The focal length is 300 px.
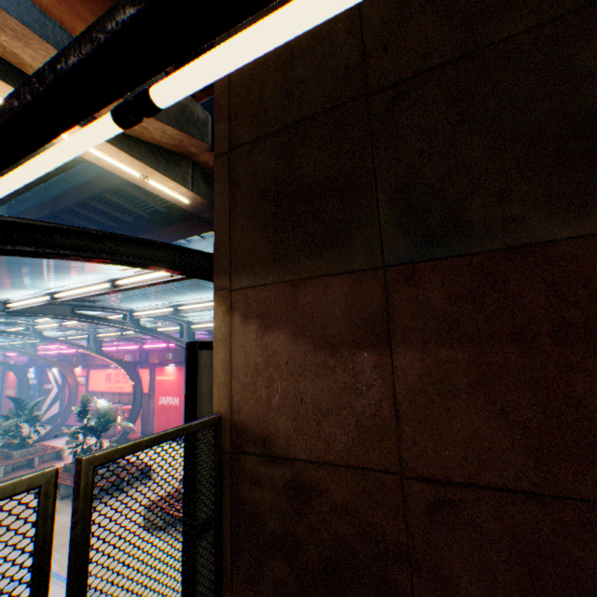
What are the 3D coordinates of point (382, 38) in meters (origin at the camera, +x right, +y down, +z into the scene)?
(0.73, -2.23, 2.56)

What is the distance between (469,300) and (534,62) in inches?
66.4

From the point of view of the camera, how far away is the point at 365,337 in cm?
231

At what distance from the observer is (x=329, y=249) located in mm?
2533

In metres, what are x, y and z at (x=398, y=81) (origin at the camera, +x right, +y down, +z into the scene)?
(0.82, -1.78, 2.45)

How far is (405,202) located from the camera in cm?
230

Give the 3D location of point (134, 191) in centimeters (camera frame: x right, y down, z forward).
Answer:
(-1017, -664, 1855)

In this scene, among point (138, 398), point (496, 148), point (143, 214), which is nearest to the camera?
point (496, 148)

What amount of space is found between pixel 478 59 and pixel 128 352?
24.4m

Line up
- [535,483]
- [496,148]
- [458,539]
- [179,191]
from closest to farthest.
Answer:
[535,483]
[458,539]
[496,148]
[179,191]

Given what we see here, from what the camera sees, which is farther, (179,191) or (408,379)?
(179,191)

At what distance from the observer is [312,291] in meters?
2.56

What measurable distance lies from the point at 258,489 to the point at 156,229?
71.3 feet

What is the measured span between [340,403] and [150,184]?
43.5ft

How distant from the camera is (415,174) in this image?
90.3 inches

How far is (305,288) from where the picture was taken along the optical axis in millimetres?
2588

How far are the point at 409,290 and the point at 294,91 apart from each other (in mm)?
2259

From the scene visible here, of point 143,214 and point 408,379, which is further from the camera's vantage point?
point 143,214

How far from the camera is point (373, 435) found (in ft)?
7.18

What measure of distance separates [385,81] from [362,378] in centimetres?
245

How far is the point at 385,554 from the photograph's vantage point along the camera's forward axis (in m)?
2.05

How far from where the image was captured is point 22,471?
578 inches

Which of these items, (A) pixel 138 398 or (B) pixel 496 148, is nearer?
(B) pixel 496 148
